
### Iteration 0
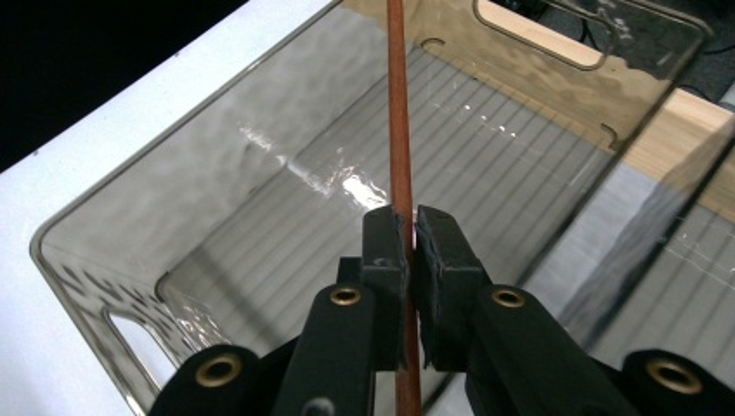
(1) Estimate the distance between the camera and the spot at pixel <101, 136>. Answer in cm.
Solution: 27.5
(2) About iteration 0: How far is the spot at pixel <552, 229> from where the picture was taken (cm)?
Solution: 20.4

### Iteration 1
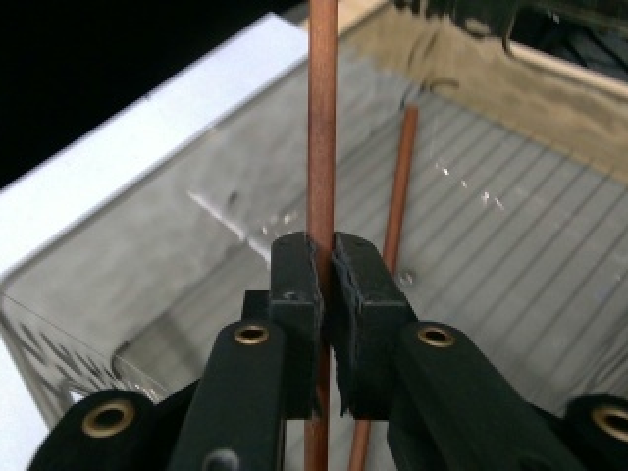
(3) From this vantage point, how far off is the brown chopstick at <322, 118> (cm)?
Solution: 8.6

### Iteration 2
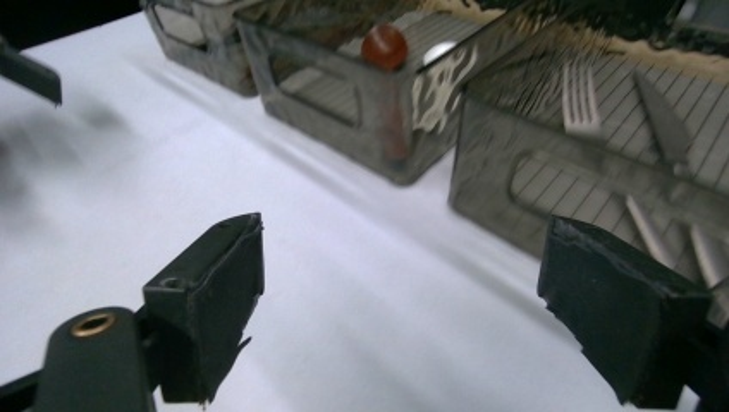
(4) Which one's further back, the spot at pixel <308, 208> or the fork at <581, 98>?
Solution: fork at <581, 98>
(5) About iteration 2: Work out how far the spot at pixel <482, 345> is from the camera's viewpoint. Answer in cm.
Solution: 16.5
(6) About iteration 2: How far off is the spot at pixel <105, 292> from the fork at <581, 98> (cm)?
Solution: 34.2
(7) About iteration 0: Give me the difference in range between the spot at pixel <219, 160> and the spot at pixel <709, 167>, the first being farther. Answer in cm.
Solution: 6.6
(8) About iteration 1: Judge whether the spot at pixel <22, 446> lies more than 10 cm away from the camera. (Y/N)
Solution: Y.
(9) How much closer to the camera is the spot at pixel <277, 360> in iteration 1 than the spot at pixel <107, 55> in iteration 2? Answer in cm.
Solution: 35.0
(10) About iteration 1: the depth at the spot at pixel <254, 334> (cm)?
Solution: 6.8
